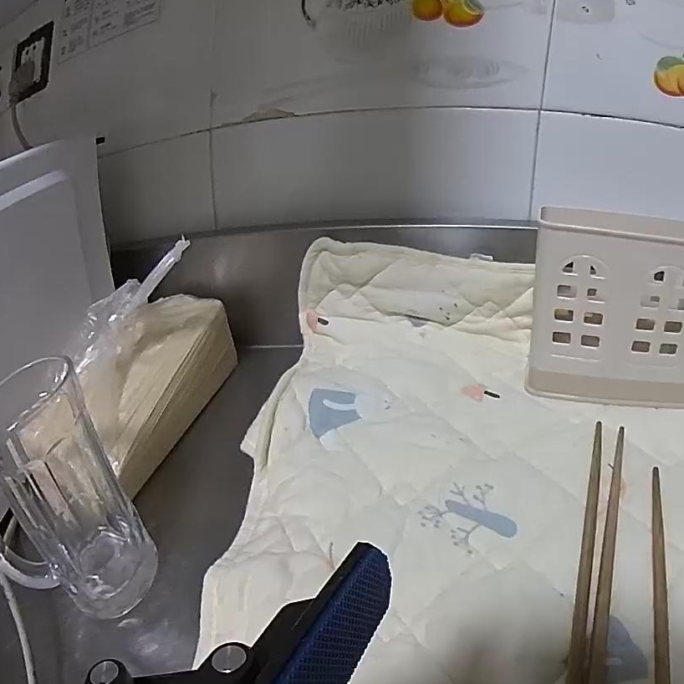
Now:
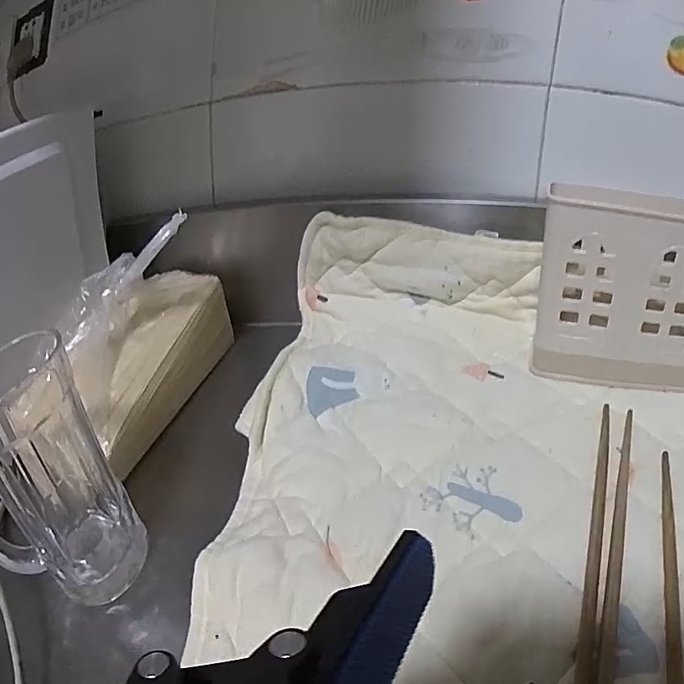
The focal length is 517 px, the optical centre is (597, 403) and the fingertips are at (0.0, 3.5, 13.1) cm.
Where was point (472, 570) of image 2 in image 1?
[470, 584]
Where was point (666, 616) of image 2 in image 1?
[654, 626]
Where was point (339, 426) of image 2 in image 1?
[341, 446]
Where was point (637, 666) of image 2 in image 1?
[626, 673]
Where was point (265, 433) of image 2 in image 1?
[269, 453]
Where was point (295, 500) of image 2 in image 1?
[300, 518]
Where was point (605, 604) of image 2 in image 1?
[596, 615]
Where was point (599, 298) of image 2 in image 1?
[591, 319]
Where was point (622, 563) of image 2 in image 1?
[612, 575]
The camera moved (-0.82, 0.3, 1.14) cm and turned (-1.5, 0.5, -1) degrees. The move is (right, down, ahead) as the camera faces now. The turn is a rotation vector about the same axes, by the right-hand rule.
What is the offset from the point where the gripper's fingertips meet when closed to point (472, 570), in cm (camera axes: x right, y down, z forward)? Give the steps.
In image 1: (470, 584)
Lens distortion: too large to triangulate
Estimated depth ≈ 24.7 cm
Right of the camera ≈ -6.3 cm
Down from the camera ≈ 8.5 cm
From the fingertips = (right, down, depth) - fingertips = (-6.3, 8.5, 24.7) - (0.0, 3.5, 13.1) = (-6.3, 5.0, 11.6) cm
If I closed now, would that point be between the fingertips? no
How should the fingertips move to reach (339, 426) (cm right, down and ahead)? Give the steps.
In image 1: (341, 446)
Lens distortion: too large to triangulate
Estimated depth ≈ 31.3 cm
Right of the camera ≈ -17.2 cm
Down from the camera ≈ 1.6 cm
From the fingertips = (right, down, depth) - fingertips = (-17.2, 1.6, 31.3) - (0.0, 3.5, 13.1) = (-17.2, -1.9, 18.2) cm
If I closed now, would that point be between the fingertips? no
